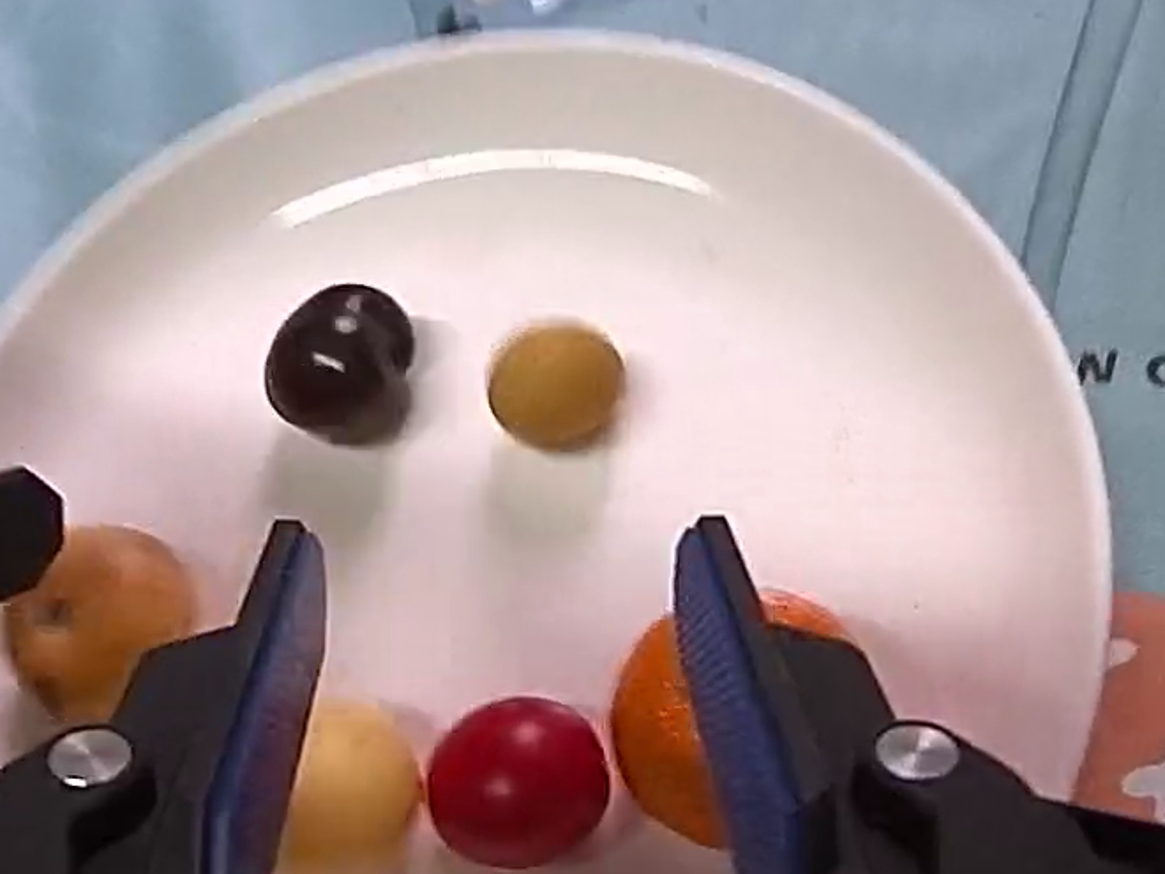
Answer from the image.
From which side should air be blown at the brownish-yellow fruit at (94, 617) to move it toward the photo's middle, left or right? left
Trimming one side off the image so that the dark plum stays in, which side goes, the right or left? right
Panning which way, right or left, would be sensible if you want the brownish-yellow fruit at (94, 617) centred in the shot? left
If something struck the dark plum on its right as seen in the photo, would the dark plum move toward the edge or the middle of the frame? the edge
